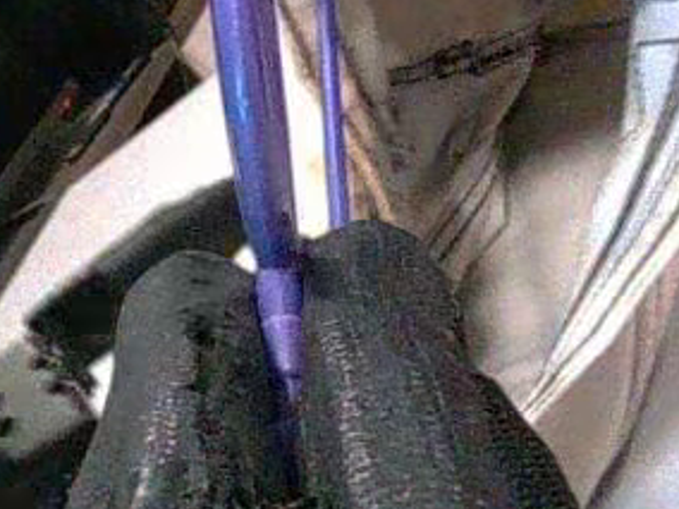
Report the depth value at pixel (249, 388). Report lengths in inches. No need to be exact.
3 in
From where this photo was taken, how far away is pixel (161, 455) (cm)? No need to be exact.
6 cm
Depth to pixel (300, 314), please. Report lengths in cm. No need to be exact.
8 cm
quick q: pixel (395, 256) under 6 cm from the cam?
no
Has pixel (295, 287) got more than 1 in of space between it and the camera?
yes
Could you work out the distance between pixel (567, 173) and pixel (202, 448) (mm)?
292 mm
